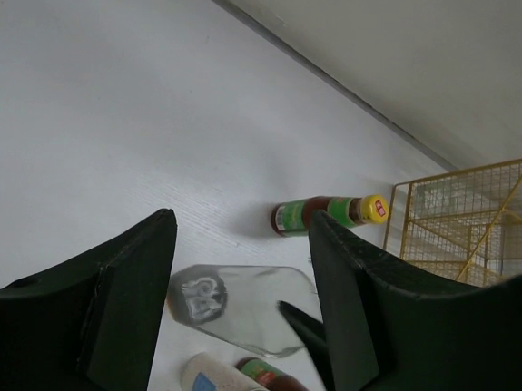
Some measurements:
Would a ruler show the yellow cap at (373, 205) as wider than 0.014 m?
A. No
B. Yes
B
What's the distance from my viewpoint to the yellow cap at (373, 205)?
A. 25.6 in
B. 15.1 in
B
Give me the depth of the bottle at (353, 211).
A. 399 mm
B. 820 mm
A
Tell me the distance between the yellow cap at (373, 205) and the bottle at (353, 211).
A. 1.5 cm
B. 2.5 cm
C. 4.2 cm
B
